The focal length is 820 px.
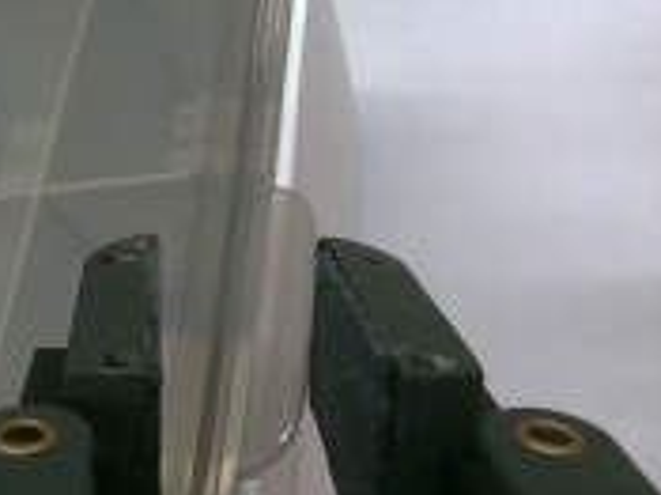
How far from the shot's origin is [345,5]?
25.5cm

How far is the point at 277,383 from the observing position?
9.6cm

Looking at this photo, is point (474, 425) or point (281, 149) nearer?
point (474, 425)

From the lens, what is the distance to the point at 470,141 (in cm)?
22.0

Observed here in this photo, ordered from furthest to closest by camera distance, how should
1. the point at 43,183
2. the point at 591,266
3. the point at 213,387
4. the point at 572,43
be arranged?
the point at 572,43, the point at 591,266, the point at 43,183, the point at 213,387

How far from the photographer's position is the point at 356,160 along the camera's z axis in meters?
0.215

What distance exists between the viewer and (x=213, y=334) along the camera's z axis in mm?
98

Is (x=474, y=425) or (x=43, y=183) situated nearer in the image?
(x=474, y=425)

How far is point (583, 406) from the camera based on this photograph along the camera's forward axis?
0.592 ft

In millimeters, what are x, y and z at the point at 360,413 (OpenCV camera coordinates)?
(3, 17, 84)

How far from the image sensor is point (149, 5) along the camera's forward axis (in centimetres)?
20.7

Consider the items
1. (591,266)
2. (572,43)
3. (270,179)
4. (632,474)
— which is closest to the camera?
(632,474)

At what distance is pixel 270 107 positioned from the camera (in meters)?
0.134

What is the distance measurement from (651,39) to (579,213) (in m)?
0.053

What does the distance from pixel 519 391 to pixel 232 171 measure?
91mm

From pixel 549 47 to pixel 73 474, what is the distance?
196mm

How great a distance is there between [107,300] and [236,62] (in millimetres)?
64

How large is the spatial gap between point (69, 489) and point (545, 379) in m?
0.139

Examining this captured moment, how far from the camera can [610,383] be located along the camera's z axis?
18.2 cm

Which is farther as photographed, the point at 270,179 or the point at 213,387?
the point at 270,179

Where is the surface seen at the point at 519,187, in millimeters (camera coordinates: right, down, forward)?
(44, -14, 210)

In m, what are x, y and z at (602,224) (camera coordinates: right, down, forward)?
(0.060, -0.005, 0.200)

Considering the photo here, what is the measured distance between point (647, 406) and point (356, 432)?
0.368ft
